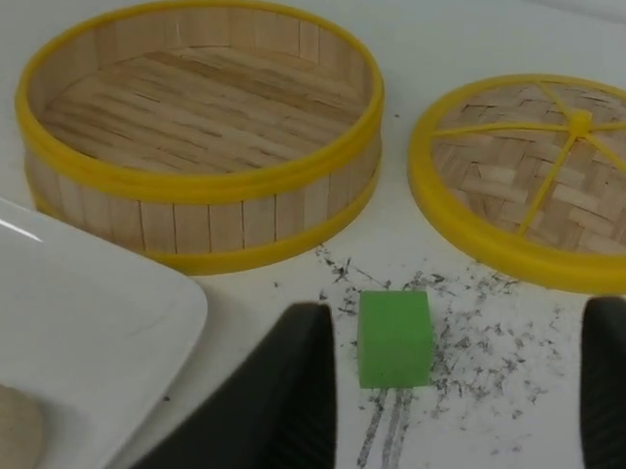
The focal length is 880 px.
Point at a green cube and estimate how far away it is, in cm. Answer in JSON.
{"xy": [395, 318], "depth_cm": 43.9}
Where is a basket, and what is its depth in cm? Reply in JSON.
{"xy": [201, 101], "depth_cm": 59.8}
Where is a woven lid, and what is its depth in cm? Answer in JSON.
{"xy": [571, 183], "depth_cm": 54.9}
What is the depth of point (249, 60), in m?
0.639
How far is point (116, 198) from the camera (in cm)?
47.5
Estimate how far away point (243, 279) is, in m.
0.501
